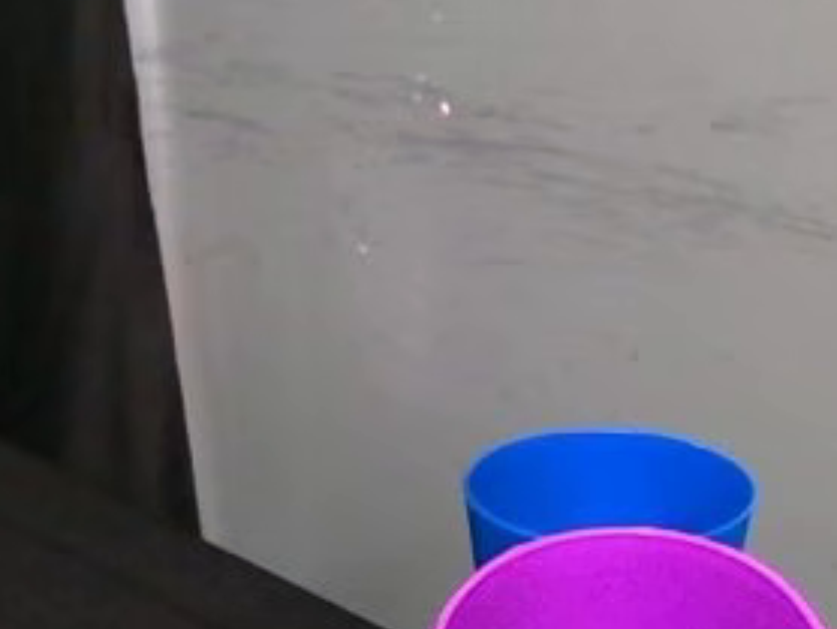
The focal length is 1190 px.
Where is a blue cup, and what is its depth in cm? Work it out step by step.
Position in the image: (558, 480)
Edge pixels: (464, 501), (753, 481)
Apparent size = sqrt((753 - 464)^2 + (501 - 481)^2) = 290 px
True size: about 6.5 cm
Distance from the camera = focal length * true size / apparent size = 1190 * 6.5 / 290 = 26.7 cm
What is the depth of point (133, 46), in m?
0.987
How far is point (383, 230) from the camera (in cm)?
87.8
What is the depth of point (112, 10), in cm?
95.4
